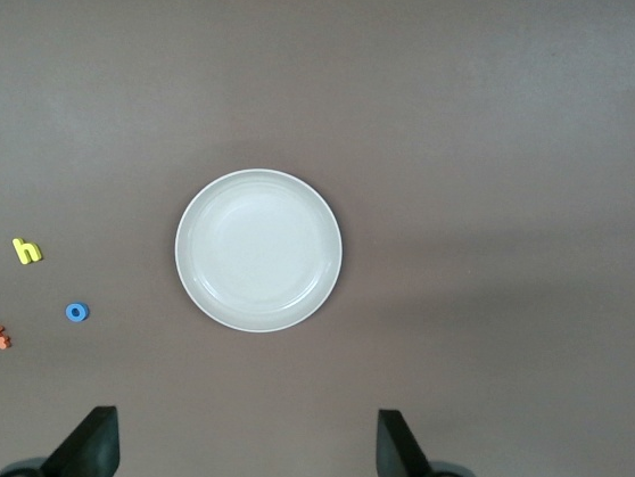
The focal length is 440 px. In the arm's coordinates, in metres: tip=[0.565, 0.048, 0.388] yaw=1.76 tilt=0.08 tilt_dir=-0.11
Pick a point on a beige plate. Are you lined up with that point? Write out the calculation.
Beige plate: pixel (258, 249)
Where the gripper would land: (275, 249)
Offset right in the image ~ -0.021 m
Offset up in the image ~ -0.001 m
Image right, in the arm's axes = (cos(yaw), sin(yaw)) = (cos(1.76), sin(1.76)) = (-0.188, 0.982)
Image up, in the arm's axes = (-sin(yaw), cos(yaw)) = (-0.982, -0.188)
Move = offset right * image right + offset up * image up = -0.021 * (-0.188, 0.982) + (-0.001) * (-0.982, -0.188) = (0.005, -0.020) m
Target = tip + move = (0.565, 0.048) + (0.005, -0.020) = (0.570, 0.028) m
Length of the move = sqrt(0.005**2 + (-0.020)**2) = 0.021 m
Lined up (within 0.02 m)? 0.021 >= 0.02, so no
